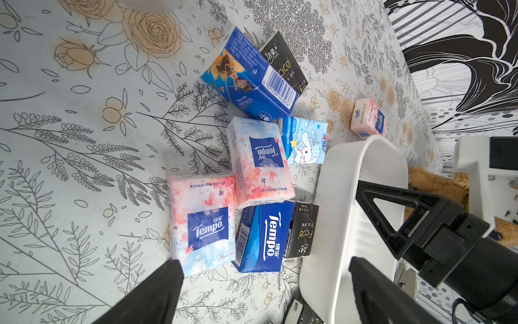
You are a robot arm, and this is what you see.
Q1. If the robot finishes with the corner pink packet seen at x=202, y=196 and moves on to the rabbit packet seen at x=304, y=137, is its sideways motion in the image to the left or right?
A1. Right

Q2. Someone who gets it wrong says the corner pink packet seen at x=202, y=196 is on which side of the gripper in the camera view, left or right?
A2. Right

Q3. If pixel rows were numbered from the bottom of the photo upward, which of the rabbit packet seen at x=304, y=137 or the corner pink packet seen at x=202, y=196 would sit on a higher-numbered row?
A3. The rabbit packet

